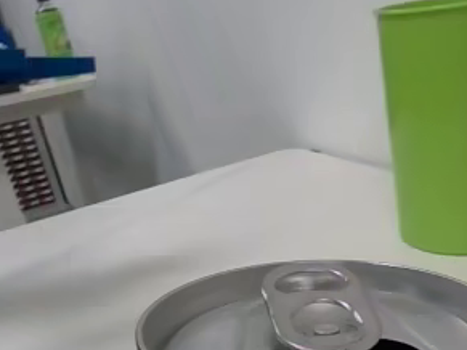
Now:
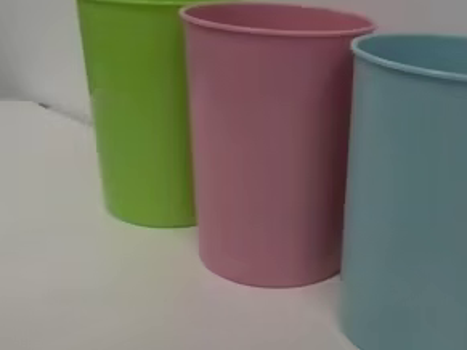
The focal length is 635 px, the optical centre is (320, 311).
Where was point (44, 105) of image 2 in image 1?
[315, 150]
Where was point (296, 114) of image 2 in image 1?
out of view
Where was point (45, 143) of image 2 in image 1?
[327, 184]
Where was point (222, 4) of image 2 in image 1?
out of view
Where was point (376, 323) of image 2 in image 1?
out of view
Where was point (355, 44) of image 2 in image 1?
out of view
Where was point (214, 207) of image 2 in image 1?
out of view
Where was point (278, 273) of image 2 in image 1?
out of view
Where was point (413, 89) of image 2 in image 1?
out of view
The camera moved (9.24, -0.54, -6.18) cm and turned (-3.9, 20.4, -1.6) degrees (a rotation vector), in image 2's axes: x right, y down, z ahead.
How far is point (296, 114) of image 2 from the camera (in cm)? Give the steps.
Match in image 1: out of view, so can't triangulate
Depth by eye ≈ 49.5 cm
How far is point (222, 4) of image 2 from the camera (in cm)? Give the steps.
Match in image 1: out of view, so can't triangulate
Depth by eye ≈ 57.3 cm
